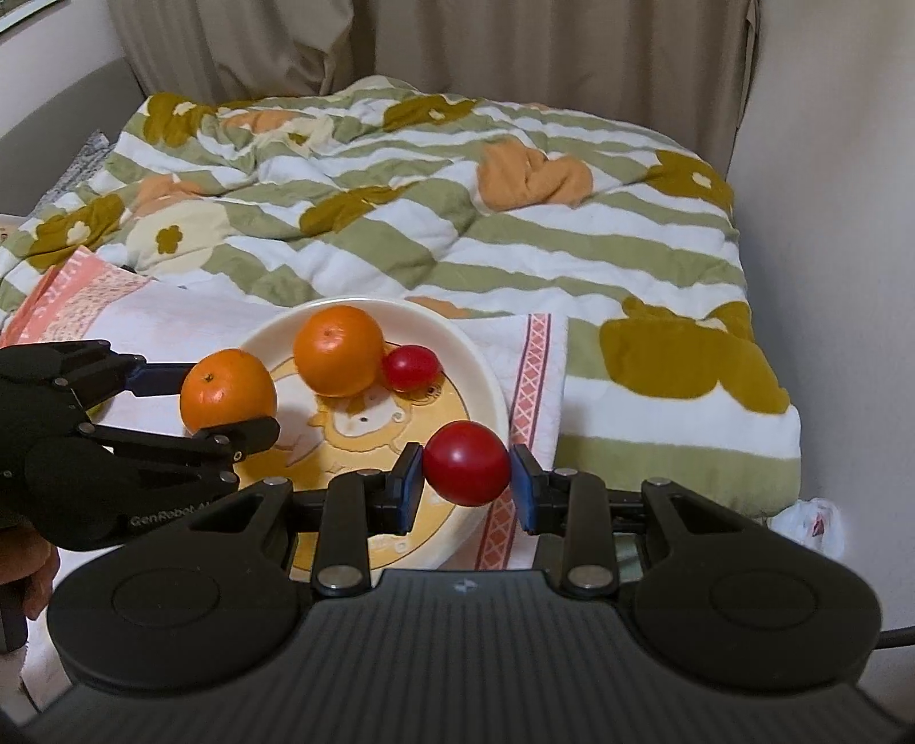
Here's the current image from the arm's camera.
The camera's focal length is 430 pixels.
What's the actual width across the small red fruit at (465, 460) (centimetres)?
2.9 cm
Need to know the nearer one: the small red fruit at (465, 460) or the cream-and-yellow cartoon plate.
the small red fruit
